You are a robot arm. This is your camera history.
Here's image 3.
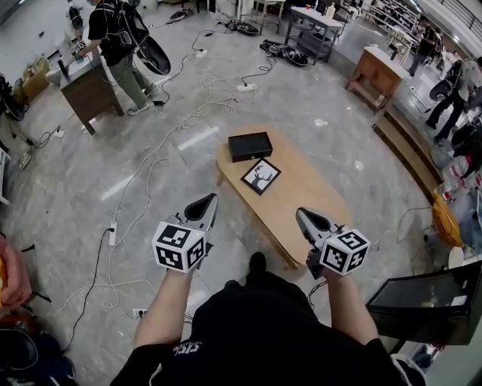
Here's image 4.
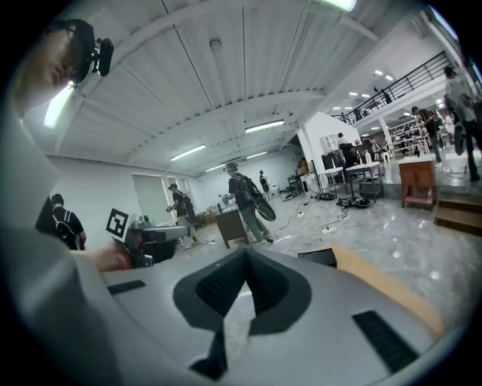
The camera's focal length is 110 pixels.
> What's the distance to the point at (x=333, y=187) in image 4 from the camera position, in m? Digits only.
3.09
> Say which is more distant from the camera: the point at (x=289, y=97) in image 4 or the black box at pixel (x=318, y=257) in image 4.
point at (x=289, y=97) in image 4
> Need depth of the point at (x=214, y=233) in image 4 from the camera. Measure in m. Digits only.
3.25
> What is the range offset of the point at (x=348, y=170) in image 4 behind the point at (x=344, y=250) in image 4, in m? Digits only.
1.51
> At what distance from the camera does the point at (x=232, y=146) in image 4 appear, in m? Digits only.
4.25
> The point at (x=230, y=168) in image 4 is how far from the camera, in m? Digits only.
1.87
